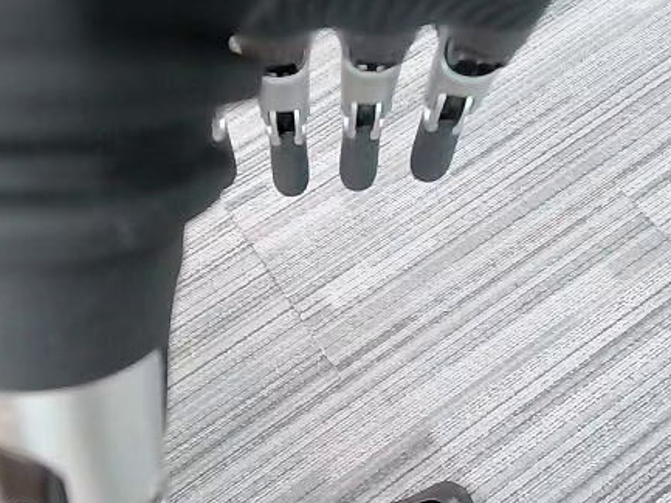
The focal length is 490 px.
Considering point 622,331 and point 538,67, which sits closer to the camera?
point 622,331

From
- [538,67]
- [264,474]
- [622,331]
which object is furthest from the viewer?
[538,67]

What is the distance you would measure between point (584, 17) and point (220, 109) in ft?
2.85

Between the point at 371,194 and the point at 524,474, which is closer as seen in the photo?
the point at 524,474

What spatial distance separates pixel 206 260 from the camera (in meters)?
0.61

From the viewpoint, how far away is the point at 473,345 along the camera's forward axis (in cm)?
60.3

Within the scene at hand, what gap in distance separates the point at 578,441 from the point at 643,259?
245 mm

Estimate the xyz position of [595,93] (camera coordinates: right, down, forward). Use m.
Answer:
(0.343, -0.205, 0.749)

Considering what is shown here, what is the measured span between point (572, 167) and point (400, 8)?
69.0cm

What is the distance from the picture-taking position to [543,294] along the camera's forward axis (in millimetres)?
636

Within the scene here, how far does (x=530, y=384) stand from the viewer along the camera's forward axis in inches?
23.33

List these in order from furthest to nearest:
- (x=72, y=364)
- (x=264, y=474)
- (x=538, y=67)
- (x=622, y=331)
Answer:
(x=538, y=67)
(x=622, y=331)
(x=264, y=474)
(x=72, y=364)

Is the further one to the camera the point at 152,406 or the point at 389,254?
the point at 389,254

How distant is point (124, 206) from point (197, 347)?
1.783 feet

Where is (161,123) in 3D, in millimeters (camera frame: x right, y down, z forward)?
(-20, -15, 57)

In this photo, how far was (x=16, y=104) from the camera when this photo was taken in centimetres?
4.7

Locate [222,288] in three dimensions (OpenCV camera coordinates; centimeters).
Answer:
(-14.1, 4.6, 59.9)

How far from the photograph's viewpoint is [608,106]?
0.74 m

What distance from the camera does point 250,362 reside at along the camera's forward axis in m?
0.57

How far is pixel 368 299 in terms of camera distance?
613mm

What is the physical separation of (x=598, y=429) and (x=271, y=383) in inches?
14.77

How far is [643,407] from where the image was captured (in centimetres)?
59.6

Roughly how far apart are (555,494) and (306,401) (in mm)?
291
